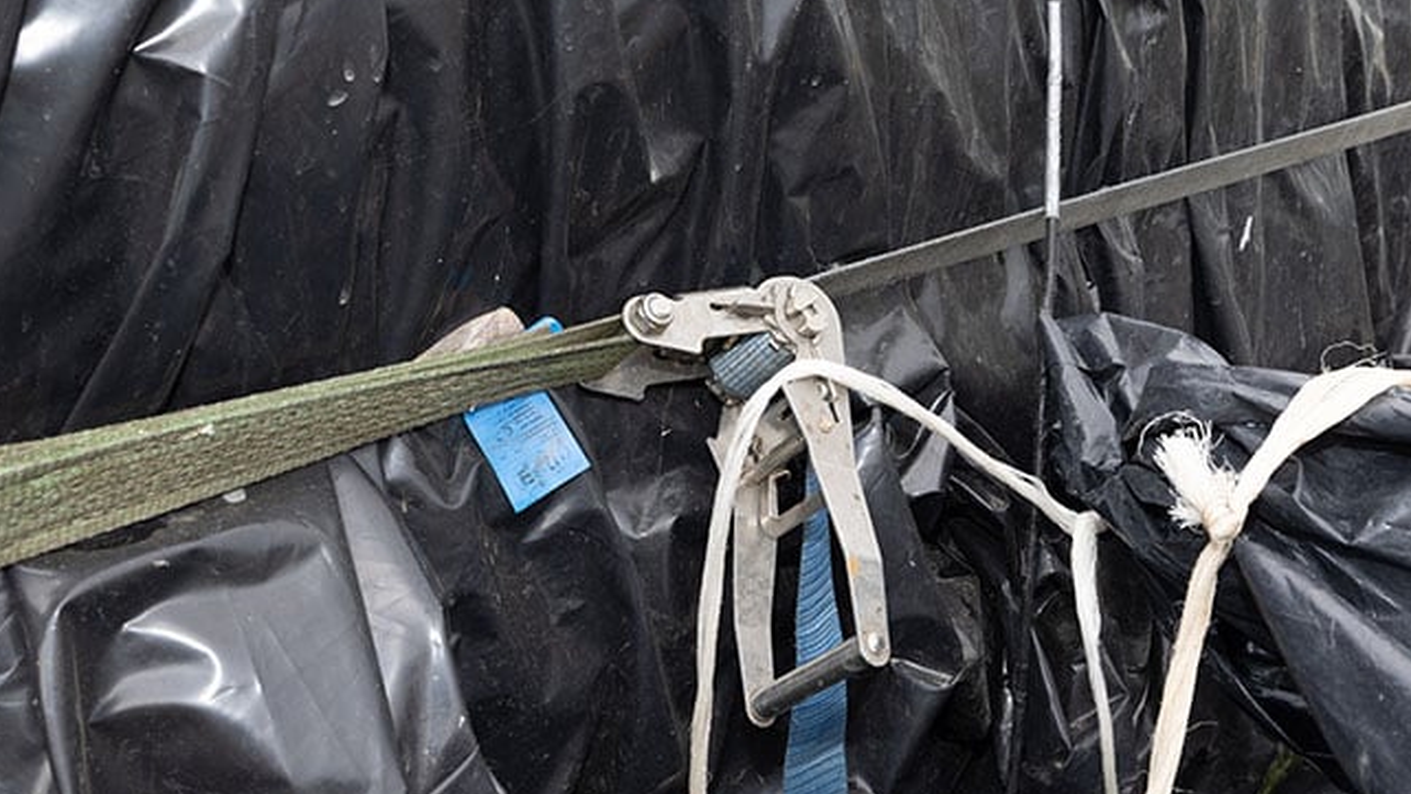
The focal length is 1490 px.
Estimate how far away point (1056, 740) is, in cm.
115.6
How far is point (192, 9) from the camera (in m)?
0.638
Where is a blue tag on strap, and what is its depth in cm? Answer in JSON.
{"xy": [530, 440], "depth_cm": 81.7}
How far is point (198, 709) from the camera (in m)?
0.633
